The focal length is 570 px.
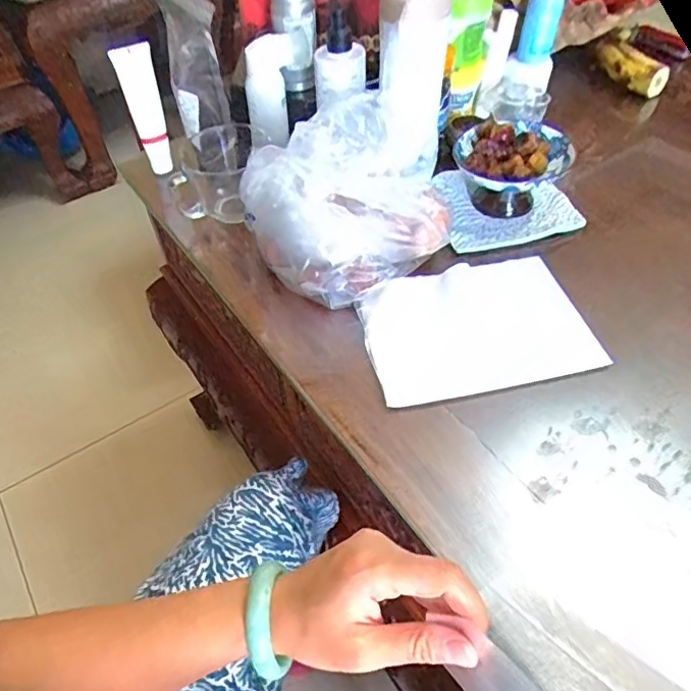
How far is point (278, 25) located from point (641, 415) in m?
0.515

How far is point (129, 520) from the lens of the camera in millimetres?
1216

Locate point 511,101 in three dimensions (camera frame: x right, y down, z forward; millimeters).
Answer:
(203, -302, 759)

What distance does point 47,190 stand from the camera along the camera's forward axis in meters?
1.959

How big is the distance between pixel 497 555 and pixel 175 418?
971 millimetres

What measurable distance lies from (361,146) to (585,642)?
43.5 centimetres

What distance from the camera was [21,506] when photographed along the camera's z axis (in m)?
1.137

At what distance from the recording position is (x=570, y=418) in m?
0.476

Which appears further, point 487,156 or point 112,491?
point 112,491

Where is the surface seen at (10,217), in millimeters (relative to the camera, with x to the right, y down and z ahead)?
(-1029, -389, 1686)

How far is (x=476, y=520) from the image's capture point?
1.396ft

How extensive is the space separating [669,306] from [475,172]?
0.229 metres

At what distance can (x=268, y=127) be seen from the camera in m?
0.665

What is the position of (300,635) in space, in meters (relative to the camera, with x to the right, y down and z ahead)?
(-0.026, 0.160, 0.301)

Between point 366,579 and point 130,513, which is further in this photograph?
point 130,513

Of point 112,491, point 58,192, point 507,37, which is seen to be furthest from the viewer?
point 58,192

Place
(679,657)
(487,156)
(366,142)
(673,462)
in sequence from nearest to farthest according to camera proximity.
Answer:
1. (679,657)
2. (673,462)
3. (366,142)
4. (487,156)

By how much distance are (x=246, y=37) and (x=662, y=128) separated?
0.639m

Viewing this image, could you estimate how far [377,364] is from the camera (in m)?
0.513

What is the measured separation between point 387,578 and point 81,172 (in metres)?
1.935

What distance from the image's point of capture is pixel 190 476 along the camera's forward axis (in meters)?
1.246

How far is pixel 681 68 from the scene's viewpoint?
2.926 feet

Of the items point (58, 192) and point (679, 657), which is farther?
point (58, 192)
